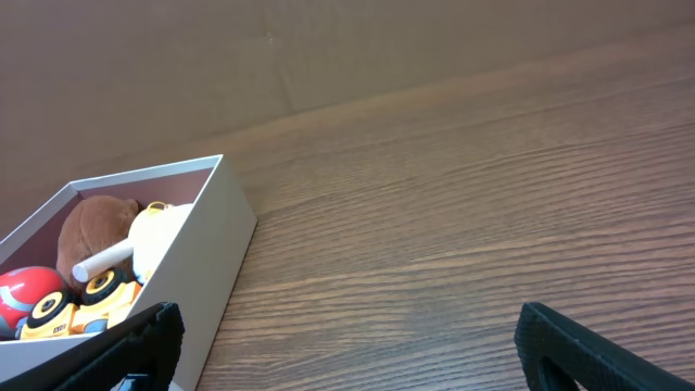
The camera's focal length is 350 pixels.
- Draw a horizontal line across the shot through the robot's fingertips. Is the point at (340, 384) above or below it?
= below
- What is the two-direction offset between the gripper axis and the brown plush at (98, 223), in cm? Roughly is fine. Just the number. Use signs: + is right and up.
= -23, -9
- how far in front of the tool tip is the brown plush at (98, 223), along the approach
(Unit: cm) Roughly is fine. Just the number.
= 21
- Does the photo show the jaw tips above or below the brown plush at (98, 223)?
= below
